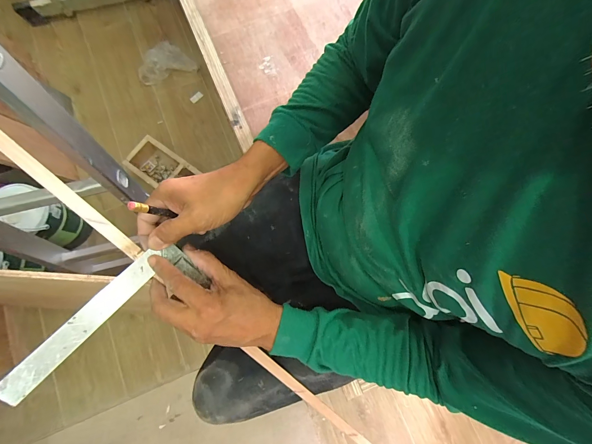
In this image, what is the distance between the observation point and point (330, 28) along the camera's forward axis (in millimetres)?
766

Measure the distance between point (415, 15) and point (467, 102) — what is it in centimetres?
8.5

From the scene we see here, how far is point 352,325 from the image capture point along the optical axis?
0.355 metres

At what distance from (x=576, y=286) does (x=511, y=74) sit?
0.137m

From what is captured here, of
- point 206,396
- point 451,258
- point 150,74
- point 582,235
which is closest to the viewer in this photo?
point 582,235

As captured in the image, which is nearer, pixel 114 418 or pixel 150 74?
pixel 114 418

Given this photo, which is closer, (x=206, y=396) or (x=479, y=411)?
(x=479, y=411)

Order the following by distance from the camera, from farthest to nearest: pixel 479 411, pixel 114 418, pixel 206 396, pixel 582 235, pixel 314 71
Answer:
pixel 114 418 > pixel 206 396 > pixel 314 71 > pixel 479 411 > pixel 582 235

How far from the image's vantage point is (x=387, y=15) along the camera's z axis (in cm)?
25.3

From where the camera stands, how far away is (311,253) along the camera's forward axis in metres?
0.471

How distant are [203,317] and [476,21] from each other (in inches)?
13.07

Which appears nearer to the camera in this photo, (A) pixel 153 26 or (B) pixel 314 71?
(B) pixel 314 71

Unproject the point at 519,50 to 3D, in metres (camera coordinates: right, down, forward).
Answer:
(0.131, -0.101, 0.159)

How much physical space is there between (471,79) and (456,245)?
0.130 meters

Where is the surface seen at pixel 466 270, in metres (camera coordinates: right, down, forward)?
(0.146, 0.041, 0.232)

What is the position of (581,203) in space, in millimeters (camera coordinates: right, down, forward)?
(161, -10, 152)

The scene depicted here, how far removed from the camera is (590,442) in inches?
7.97

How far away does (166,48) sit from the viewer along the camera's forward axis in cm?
110.2

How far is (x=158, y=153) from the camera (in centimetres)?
102.0

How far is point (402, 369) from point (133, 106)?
1408 millimetres

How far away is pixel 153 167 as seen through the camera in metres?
1.027

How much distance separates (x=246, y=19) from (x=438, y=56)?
29.87 inches

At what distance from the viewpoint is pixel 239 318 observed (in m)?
0.312
